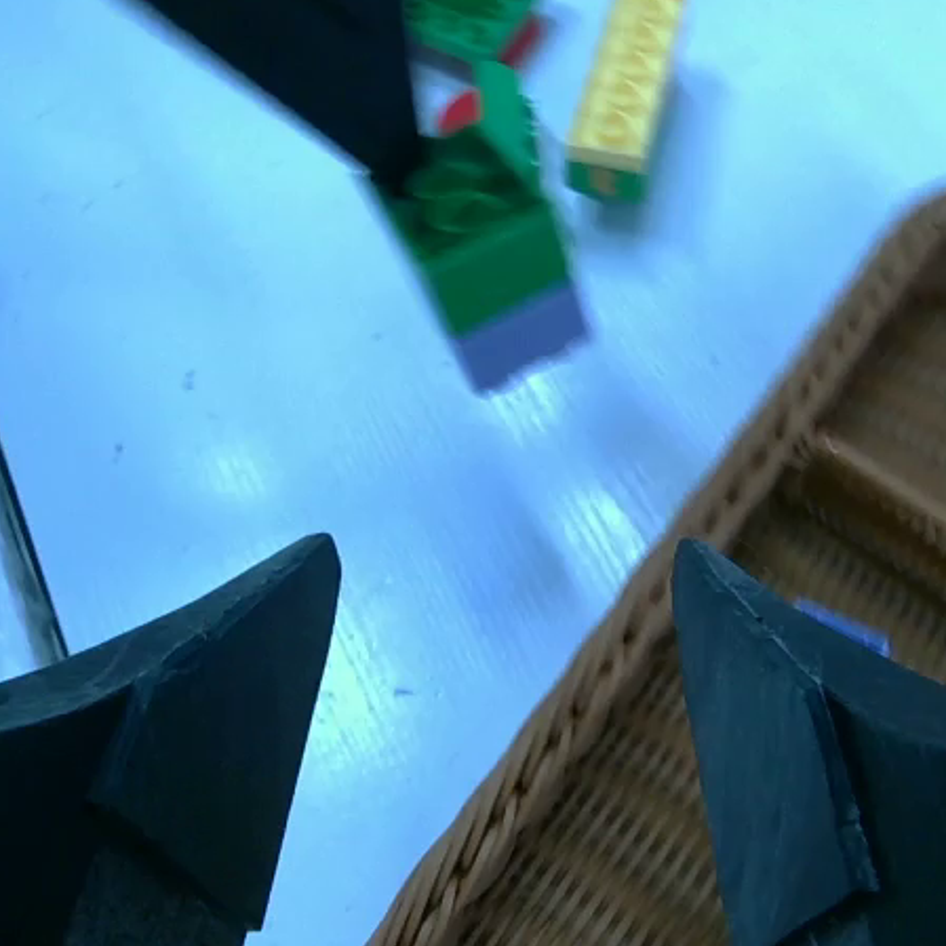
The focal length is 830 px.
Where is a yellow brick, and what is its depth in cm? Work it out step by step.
Position in the image: (633, 62)
Endpoints: (594, 62), (668, 80)
Size in pixels = sqrt((668 - 594)^2 + (80 - 62)^2) = 76 px
Real size: about 3.2 cm
Distance = focal length * real size / size in pixels = 830 * 3.2 / 76 = 34.9 cm
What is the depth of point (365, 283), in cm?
36.6
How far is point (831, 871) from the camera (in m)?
0.07
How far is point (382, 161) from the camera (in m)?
0.19
